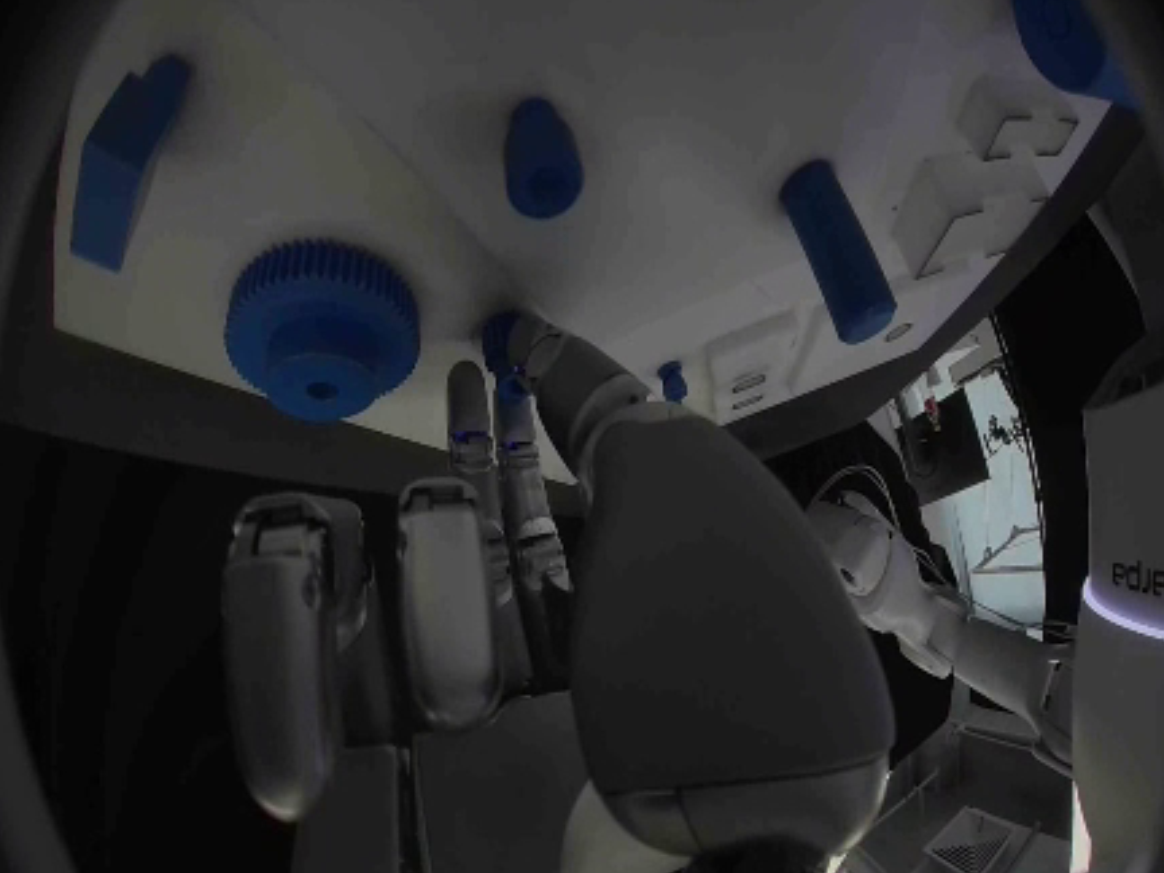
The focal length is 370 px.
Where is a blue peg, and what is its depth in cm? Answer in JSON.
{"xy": [542, 152], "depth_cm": 4.6}
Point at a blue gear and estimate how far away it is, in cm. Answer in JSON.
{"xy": [319, 324], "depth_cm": 7.4}
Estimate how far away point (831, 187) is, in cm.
6.7
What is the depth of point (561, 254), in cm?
8.4
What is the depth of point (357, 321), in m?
0.08
